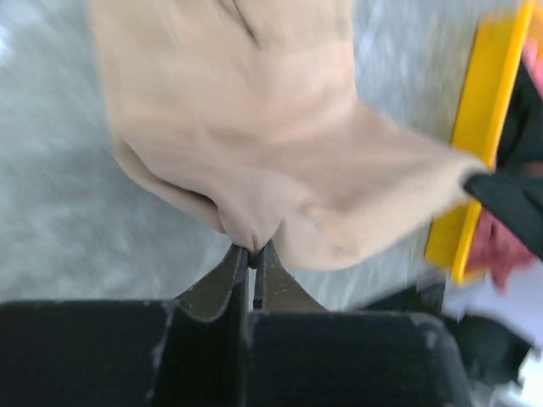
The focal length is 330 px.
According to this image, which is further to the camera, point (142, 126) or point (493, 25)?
point (493, 25)

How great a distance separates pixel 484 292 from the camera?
688 mm

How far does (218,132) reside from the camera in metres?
0.240

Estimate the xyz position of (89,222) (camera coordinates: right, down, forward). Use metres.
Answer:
(-0.120, 0.011, 0.219)

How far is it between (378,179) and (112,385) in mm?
208

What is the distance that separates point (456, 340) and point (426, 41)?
1.195 ft

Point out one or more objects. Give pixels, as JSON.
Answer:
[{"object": "cloth", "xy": [254, 144]}]

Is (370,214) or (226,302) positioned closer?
(226,302)

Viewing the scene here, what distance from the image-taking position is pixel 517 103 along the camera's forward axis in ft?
1.521

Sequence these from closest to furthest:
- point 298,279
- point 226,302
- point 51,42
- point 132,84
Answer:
point 226,302 < point 51,42 < point 132,84 < point 298,279

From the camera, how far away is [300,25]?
0.850 feet

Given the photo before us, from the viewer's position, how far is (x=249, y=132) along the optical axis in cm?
25.4

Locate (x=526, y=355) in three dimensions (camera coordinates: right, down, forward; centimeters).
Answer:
(29.4, 17.2, 37.7)

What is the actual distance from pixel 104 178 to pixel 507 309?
0.763 meters

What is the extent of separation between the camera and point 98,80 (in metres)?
0.202

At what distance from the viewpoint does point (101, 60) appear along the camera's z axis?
20.0 cm

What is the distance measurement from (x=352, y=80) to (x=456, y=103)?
0.237 m

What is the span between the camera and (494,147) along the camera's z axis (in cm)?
41.7
